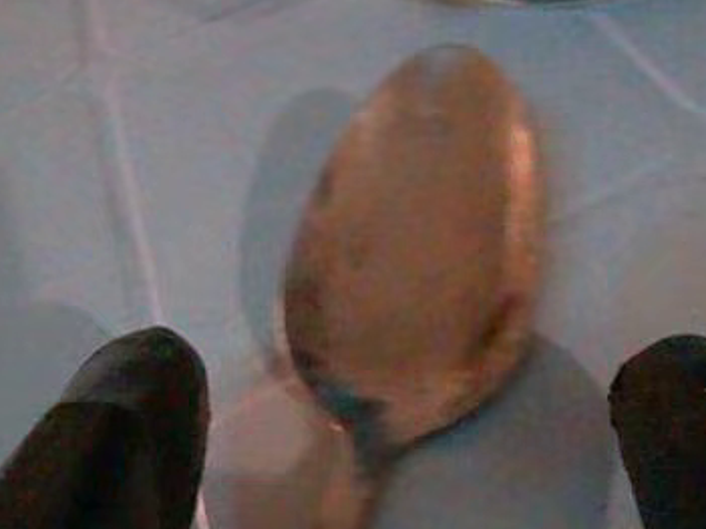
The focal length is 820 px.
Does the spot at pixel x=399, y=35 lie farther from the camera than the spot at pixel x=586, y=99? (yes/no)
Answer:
yes
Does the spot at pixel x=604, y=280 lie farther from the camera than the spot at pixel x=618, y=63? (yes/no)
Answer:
no
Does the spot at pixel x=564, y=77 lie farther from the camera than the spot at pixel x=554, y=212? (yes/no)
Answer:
yes
